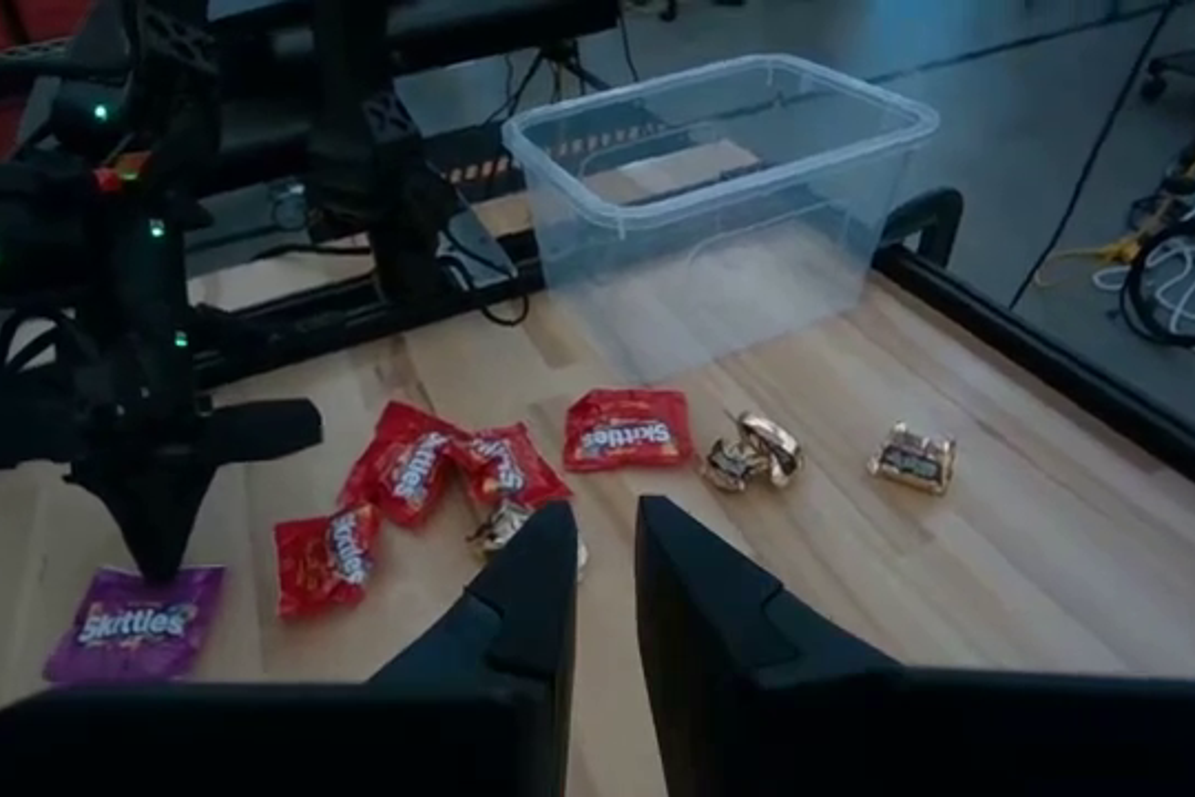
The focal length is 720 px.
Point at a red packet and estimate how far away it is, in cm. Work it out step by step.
Position in the image: (627, 423)
Opposite edges: (567, 430), (689, 430)
Apparent size = 689 - 567 = 122 px
Physical size: about 8.0 cm
Depth = focal length * physical size / apparent size = 720 * 8.0 / 122 = 47.2 cm
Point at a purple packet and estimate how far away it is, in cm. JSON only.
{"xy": [136, 638], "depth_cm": 39.1}
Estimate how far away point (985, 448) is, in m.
0.45
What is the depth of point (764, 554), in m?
0.41
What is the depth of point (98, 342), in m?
0.36
